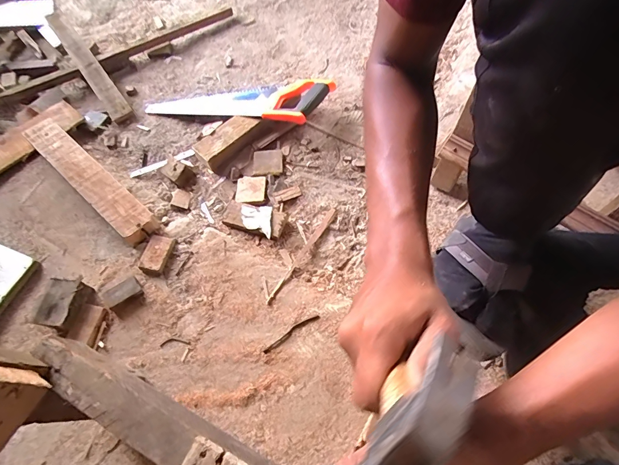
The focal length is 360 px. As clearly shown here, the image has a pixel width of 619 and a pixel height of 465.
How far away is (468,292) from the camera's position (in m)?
0.40

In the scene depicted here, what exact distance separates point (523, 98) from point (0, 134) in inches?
40.27

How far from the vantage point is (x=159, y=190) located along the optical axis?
735mm

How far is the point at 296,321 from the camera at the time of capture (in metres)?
0.55

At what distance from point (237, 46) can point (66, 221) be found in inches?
23.07

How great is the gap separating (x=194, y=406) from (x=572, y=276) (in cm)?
55.2

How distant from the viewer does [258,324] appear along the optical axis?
554mm

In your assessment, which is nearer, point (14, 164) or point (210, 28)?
point (14, 164)

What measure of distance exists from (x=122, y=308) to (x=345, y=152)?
0.50 meters

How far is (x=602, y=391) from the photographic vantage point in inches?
9.76

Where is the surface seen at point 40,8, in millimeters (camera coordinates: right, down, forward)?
(-800, -667, 1059)

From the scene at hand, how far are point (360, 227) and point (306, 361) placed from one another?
0.863 feet

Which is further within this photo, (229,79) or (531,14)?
(229,79)

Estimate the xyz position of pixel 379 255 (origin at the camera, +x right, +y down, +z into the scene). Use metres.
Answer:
(0.058, 0.019, 0.298)

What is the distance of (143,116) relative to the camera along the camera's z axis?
835 mm

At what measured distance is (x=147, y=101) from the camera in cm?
85.2

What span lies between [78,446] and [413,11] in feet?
2.16

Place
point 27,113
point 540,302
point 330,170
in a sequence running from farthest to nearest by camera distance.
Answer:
point 27,113 > point 330,170 > point 540,302

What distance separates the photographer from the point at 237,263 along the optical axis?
24.01 inches

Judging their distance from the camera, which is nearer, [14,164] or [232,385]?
[232,385]

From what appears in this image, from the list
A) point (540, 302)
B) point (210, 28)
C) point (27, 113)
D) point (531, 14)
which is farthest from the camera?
point (210, 28)

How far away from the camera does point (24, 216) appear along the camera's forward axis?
0.69m

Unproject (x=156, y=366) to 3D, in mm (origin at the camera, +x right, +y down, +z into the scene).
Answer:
(-230, 202, 535)
